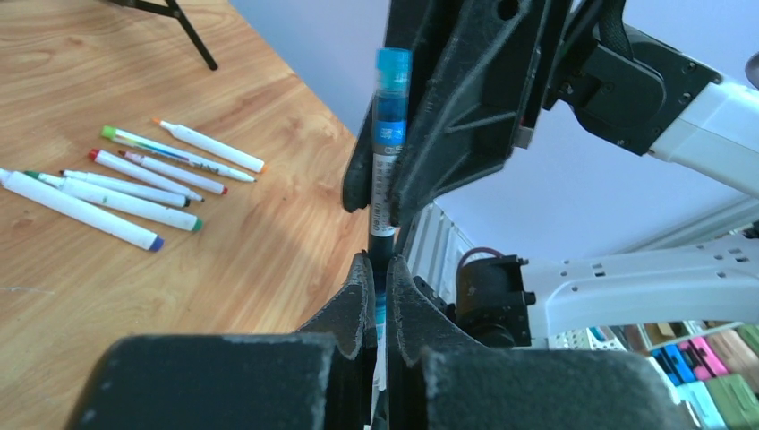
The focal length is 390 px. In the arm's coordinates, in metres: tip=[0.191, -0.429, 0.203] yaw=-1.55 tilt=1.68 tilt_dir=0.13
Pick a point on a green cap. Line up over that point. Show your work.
Green cap: pixel (109, 130)
Where the gripper would land: (177, 407)
Error right in the picture ~ -0.131 m
Error up in the picture ~ 0.166 m
Picture right, in the arm's axes = (cos(yaw), sin(yaw)) = (cos(-1.55), sin(-1.55)) = (0.021, -1.000)
Picture up, in the arm's axes = (-sin(yaw), cos(yaw)) = (1.000, 0.021)
Move = error right * picture right + error up * picture up = -0.131 * (0.021, -1.000) + 0.166 * (1.000, 0.021) = (0.163, 0.134) m
New position = tip + move = (0.191, -0.429) + (0.163, 0.134) = (0.354, -0.295) m
Distance to move = sqrt(0.163**2 + 0.134**2) = 0.211 m
Lined up already (within 0.02 m)? 0.211 >= 0.02, so no
